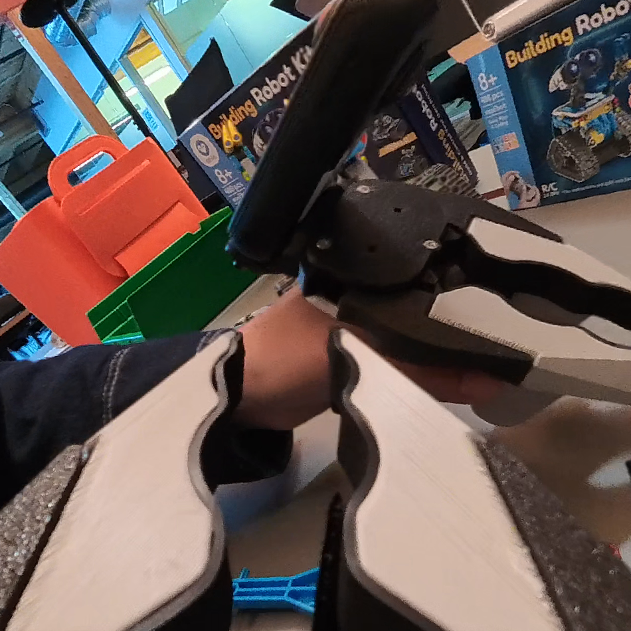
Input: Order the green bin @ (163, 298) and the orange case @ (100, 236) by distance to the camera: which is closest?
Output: The closer one is the green bin.
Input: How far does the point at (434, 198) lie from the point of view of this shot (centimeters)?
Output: Its depth is about 24.7 centimeters.
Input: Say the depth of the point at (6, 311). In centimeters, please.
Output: I'd estimate 279.7 centimeters.
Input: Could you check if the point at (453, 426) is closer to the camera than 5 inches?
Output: Yes.
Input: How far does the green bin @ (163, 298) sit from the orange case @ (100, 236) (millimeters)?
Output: They're about 250 millimeters apart.
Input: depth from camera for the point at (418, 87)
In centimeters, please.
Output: Close to 56.7 centimeters.
